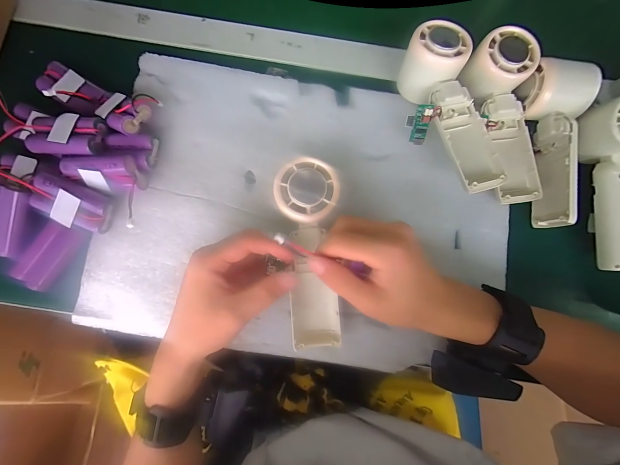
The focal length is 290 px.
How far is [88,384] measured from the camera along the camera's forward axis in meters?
0.571

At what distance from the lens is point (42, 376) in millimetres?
472

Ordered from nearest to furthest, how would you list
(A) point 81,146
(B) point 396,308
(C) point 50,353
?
(B) point 396,308
(A) point 81,146
(C) point 50,353

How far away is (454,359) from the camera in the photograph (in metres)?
0.247

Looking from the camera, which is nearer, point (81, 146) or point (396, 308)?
point (396, 308)

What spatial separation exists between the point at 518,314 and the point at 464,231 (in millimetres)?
94

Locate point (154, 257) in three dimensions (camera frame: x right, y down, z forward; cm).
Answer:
(-15.2, 2.5, 27.9)

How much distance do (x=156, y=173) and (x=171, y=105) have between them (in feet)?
0.248

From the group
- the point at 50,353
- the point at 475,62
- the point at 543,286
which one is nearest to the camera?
the point at 475,62

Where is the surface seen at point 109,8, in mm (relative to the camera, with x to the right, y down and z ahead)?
(-228, -255, 326)

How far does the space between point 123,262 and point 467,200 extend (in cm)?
34.9

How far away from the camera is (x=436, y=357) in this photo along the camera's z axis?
0.259m

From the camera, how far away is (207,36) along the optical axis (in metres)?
0.327

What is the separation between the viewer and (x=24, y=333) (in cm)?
45.2

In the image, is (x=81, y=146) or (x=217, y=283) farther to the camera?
(x=81, y=146)

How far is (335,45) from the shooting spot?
0.325 m

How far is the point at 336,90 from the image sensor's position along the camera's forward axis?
30.8cm

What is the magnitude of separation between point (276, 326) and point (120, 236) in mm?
173

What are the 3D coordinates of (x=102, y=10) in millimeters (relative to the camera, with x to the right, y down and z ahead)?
(-236, -253, 325)

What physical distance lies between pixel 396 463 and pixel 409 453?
0.55 inches

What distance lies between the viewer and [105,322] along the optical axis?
27.3 cm

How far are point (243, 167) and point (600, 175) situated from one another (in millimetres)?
355
